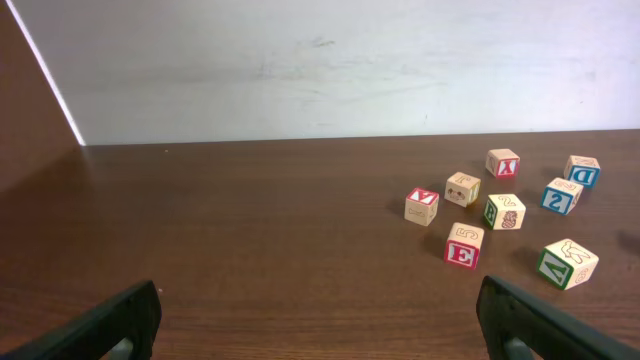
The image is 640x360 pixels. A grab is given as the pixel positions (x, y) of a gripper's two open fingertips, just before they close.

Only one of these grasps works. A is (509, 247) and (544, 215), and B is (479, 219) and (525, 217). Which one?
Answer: B

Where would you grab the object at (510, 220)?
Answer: [[483, 203], [505, 237]]

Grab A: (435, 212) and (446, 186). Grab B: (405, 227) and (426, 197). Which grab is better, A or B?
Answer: B

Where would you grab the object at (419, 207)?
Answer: [[401, 206], [442, 220]]

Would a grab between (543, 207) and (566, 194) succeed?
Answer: Yes

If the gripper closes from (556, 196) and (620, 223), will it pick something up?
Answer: No

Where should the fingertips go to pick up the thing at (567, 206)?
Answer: [[531, 191], [587, 217]]

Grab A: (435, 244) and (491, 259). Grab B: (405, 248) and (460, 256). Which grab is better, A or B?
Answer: A

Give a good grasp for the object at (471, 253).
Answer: [[437, 245], [489, 259]]

